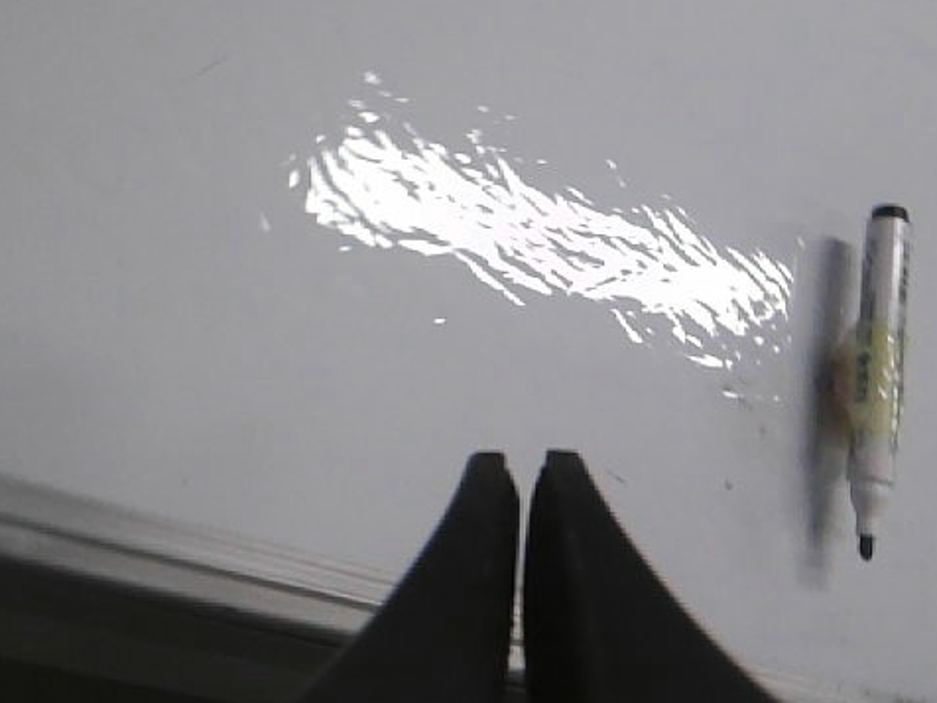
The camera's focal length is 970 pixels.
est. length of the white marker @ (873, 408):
0.13 metres
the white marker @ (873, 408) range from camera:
0.33 metres
